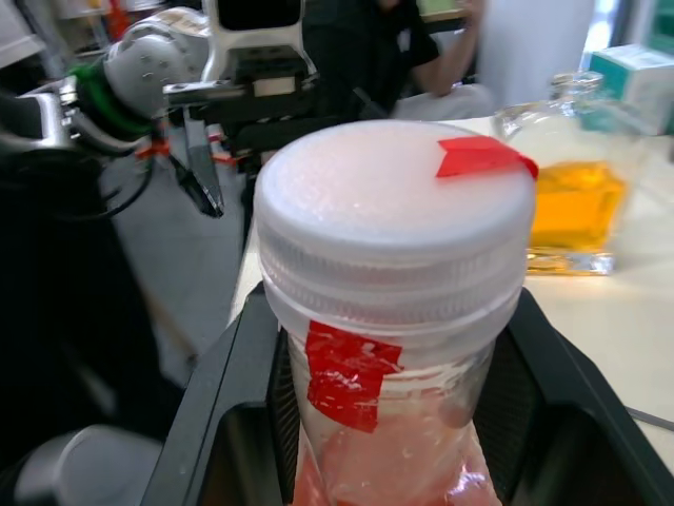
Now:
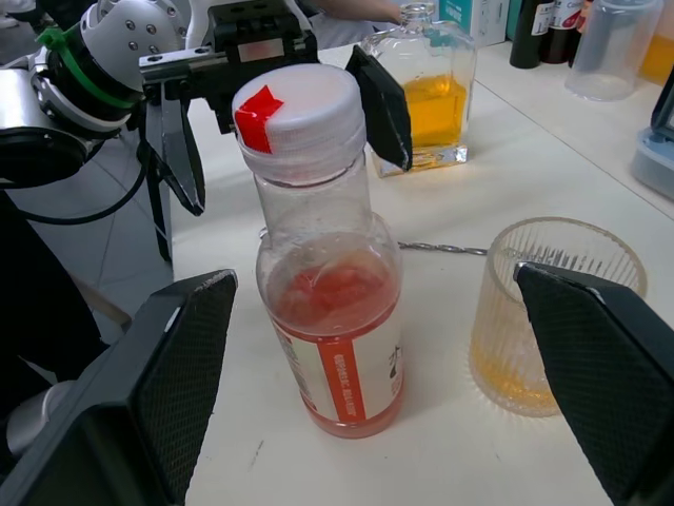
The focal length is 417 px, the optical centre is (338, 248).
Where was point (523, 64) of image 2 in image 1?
out of view
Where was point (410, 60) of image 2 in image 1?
[555, 140]
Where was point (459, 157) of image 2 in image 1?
[599, 267]
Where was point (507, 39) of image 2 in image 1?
[664, 133]
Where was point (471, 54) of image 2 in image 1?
[636, 142]
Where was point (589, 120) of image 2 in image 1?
out of view
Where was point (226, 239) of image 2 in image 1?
hidden
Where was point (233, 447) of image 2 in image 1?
out of view
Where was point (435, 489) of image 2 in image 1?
out of view
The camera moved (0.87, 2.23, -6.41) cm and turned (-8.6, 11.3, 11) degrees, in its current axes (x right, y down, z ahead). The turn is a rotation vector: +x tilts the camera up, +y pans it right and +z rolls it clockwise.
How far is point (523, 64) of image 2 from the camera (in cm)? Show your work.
In image 1: out of view, so can't triangulate
Estimated depth ~ 52.6 cm
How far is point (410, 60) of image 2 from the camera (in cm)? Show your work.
In image 1: (555, 140)
Lens distortion: small
Corrected for the turn = (555, 140) rotated by (8.6, -11.3, -11) degrees = (439, 49)
Parallax in x = 439 - 410 = 29 px
Pixels from centre = 439 - 338 = 101 px
Depth = (focal length * move right - pixels from centre * move ahead) / parallax = (417 * 0.87 - 101 * (-6.41)) / 29 = (362.79 - (-647.41)) / 29 = 1010.2 / 29 = 34.8 cm
